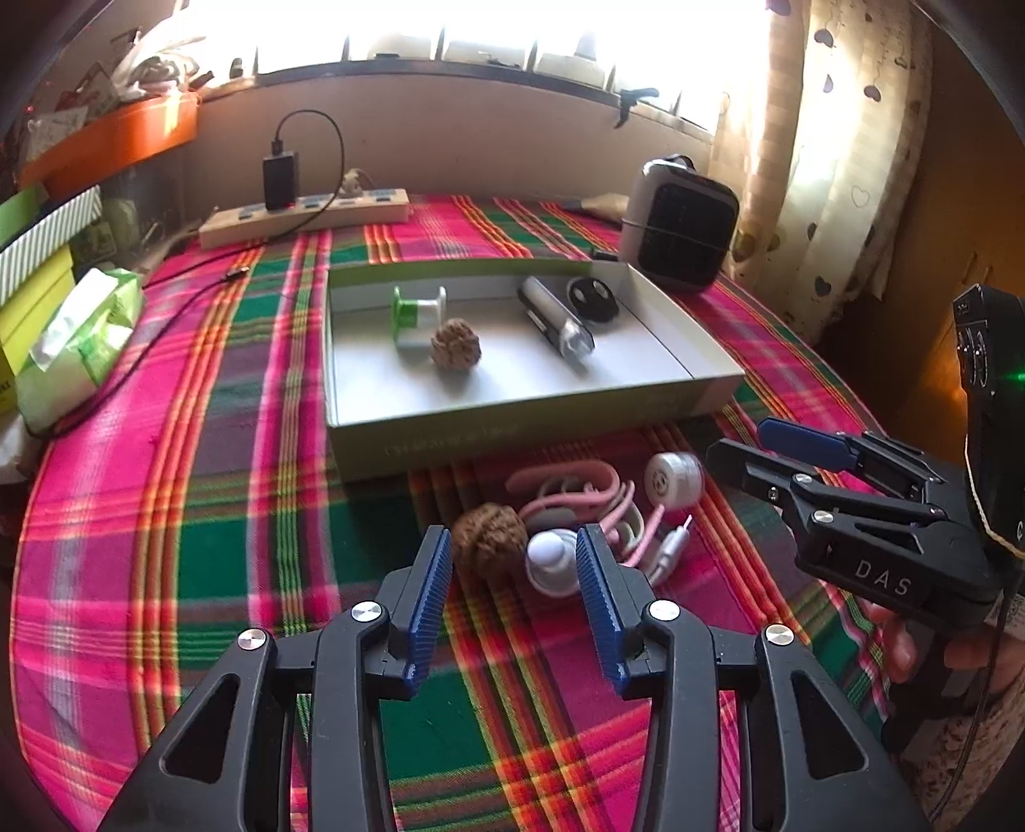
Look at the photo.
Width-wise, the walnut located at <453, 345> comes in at 26 millimetres.
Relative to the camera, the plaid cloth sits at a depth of 133 millimetres.
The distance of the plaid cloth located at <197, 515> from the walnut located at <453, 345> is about 153 millimetres.
